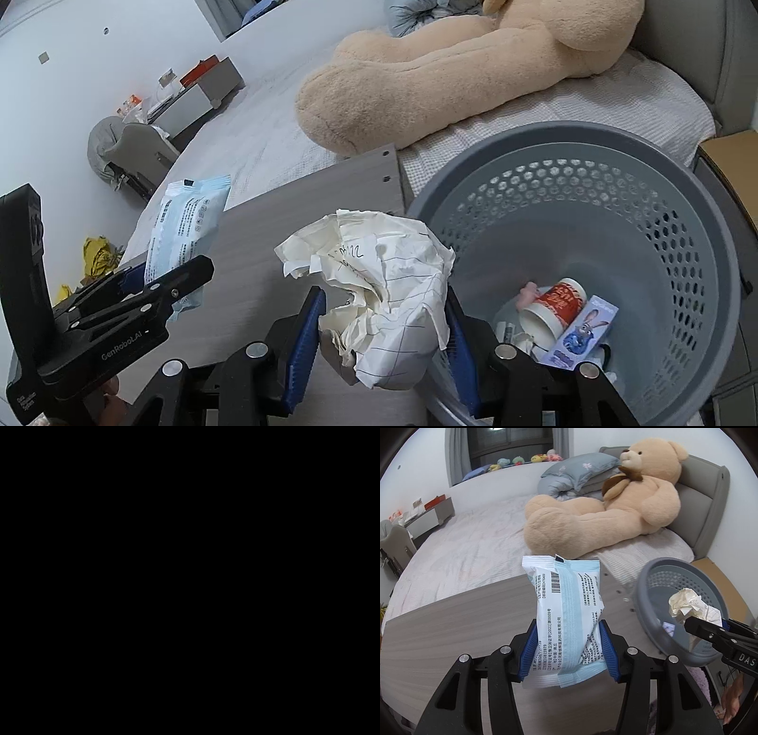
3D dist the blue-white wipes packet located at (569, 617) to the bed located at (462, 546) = 32 inches
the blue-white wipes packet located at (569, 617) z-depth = 4 inches
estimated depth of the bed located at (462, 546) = 24 inches
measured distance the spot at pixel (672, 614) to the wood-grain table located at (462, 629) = 13 inches
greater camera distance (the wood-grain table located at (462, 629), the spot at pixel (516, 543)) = The spot at pixel (516, 543)
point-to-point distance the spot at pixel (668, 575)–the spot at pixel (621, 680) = 14 inches
